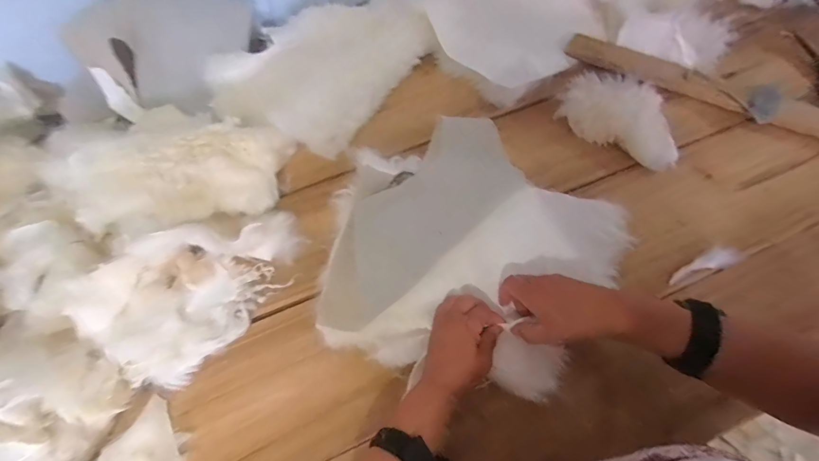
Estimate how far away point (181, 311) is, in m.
0.420
